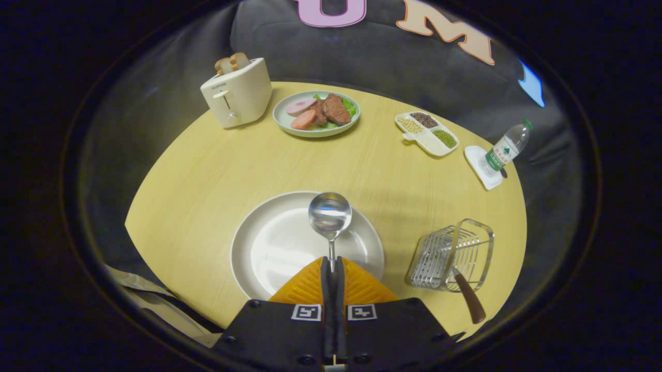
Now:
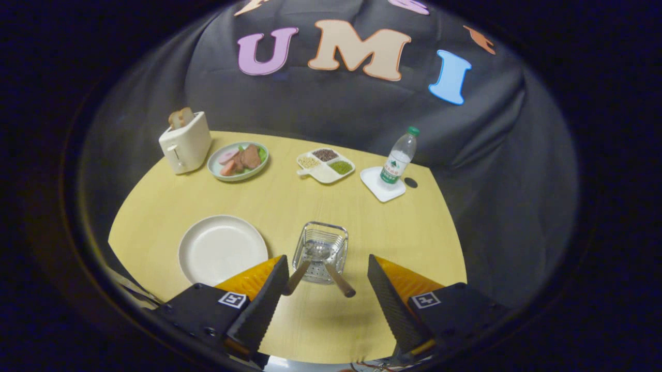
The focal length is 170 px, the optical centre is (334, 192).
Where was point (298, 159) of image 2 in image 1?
[397, 119]
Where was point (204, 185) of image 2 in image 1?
[268, 142]
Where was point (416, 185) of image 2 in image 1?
[506, 175]
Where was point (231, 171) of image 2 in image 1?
[311, 124]
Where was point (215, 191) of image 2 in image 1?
[287, 150]
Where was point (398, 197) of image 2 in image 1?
[497, 186]
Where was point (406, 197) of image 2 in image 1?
[500, 187]
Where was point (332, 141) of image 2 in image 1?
[422, 107]
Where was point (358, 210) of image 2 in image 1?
[467, 195]
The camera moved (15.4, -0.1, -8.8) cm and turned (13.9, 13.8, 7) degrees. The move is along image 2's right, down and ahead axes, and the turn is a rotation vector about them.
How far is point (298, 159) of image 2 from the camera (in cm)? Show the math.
Same point in image 1: (397, 119)
Lens distortion: too large to triangulate
Estimated depth ≈ 52.4 cm
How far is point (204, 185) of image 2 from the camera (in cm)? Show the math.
Same point in image 1: (268, 142)
Lens distortion: too large to triangulate
Estimated depth ≈ 39.8 cm
